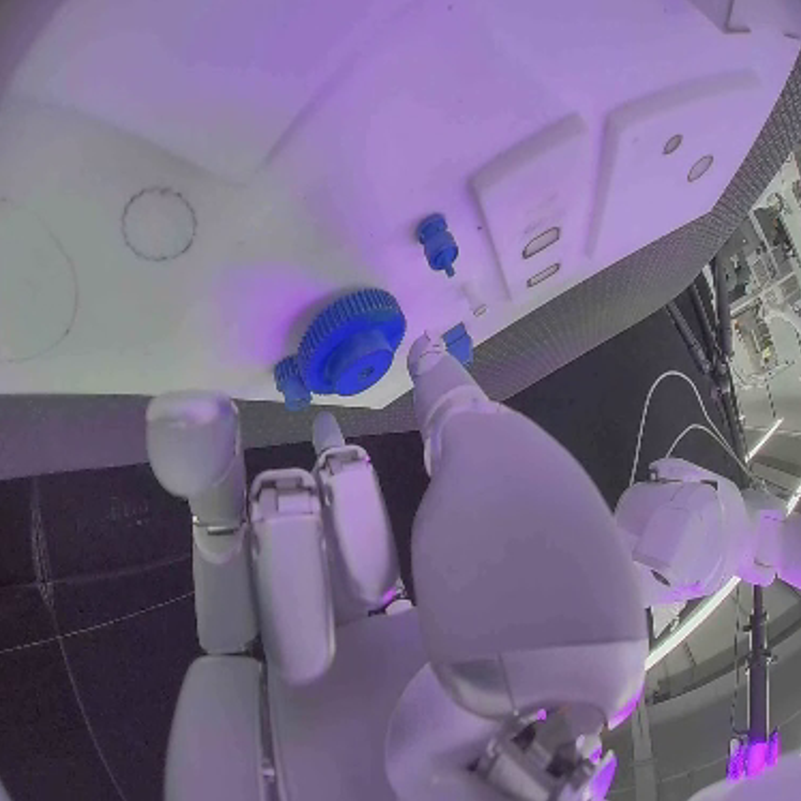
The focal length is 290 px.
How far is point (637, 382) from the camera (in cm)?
55.4
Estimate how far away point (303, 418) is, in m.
0.252
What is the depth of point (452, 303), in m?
0.180
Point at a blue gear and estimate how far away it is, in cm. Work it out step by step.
Location: (356, 341)
Endpoints: (309, 386), (395, 300)
Size in pixels = sqrt((395 - 309)**2 + (386 - 300)**2) = 122 px
Physical size ~ 5.8 cm
Depth = focal length * physical size / size in pixels = 290 * 5.8 / 122 = 13.8 cm
